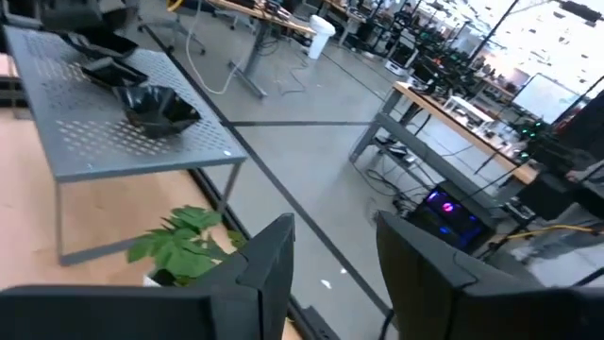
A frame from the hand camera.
> Is the spot at (510, 238) in front of the spot at (299, 311), as seen from the camera? True or false?
False.
> In this picture, how far from the camera is the spot at (383, 187)? Round it.
Approximately 2.7 m.
> Checking: how far is the spot at (460, 93) from my camera right now? Round it.
Approximately 2.4 m.
> how far between the spot at (159, 42) and the spot at (152, 33)
Round it.
Approximately 0.2 m.
> quick q: the spot at (502, 226) under 5 m from the cam? True or false?
True.
> Please report the distance between the lens and the spot at (152, 33). Round it.
Approximately 3.1 m.
> how far away is the spot at (159, 42) from the camera in this shot
Round it.
Approximately 3.0 m.
